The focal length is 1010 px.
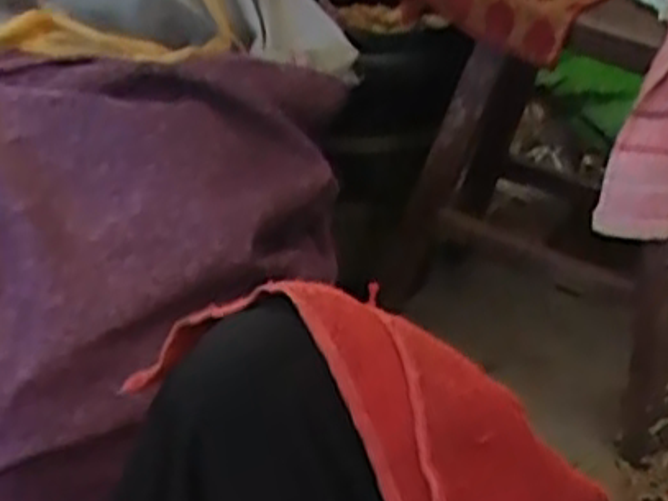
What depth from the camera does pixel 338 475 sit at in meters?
0.474

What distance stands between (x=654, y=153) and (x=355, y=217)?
1.103 ft

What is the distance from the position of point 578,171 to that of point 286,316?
0.858 m

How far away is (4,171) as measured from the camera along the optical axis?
689mm

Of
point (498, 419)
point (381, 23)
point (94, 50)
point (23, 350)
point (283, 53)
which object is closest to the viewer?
point (498, 419)

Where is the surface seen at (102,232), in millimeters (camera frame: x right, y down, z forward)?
(-161, -12, 705)

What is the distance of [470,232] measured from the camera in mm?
1182

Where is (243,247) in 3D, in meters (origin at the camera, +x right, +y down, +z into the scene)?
(-0.067, -0.002, 0.747)

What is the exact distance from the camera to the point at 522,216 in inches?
58.94

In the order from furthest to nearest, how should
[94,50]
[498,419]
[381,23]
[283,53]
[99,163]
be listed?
[381,23]
[283,53]
[94,50]
[99,163]
[498,419]

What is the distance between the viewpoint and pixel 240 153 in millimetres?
788

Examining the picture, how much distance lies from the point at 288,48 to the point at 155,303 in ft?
1.368

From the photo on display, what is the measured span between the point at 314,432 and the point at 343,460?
0.068 ft

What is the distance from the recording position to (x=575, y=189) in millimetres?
1260

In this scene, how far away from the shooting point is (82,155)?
0.747m

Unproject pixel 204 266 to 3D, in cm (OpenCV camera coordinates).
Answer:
(-9.3, 1.2, 72.5)

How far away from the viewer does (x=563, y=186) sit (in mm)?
1262

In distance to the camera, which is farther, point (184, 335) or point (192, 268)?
point (192, 268)

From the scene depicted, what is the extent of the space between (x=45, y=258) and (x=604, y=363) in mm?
673

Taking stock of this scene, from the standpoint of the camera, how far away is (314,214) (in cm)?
85.5

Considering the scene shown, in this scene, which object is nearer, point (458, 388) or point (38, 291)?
point (458, 388)

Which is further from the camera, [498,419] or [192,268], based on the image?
[192,268]

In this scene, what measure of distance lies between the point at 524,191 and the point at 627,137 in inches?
16.29
